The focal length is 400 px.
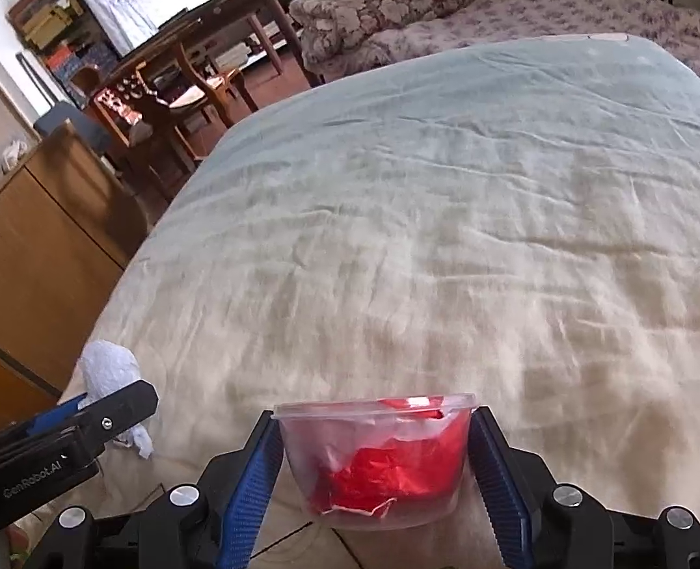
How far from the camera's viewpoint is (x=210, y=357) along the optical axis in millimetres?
189

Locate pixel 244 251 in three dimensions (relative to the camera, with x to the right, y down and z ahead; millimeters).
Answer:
(-63, -20, 235)

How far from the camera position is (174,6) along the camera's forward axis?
7.769 ft

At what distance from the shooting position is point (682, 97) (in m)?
0.168

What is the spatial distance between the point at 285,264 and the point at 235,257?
4.5 cm

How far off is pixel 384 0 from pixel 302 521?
4.694 ft

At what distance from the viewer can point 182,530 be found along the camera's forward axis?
6.1 centimetres

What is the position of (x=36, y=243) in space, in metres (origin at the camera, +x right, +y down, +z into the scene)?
(-0.743, -0.114, 0.732)

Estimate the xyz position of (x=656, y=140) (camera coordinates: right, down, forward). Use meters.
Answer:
(0.159, -0.081, 0.156)

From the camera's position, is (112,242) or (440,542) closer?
(440,542)

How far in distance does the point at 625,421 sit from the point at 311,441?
0.302ft

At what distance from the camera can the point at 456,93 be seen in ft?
0.857

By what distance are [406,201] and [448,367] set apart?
0.329 ft

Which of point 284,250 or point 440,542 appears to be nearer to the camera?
point 440,542

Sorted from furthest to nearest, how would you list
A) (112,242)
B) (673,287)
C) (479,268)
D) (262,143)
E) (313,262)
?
(112,242) → (262,143) → (313,262) → (479,268) → (673,287)

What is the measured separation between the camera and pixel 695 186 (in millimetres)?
129

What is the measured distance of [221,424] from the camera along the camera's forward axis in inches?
6.27

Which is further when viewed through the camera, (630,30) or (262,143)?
(630,30)

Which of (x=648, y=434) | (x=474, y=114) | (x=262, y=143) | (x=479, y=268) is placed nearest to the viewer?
(x=648, y=434)

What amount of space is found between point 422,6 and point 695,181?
4.418 ft

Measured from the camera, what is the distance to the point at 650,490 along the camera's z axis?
0.251ft

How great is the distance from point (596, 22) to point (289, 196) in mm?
1056

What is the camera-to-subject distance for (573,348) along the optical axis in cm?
11.7
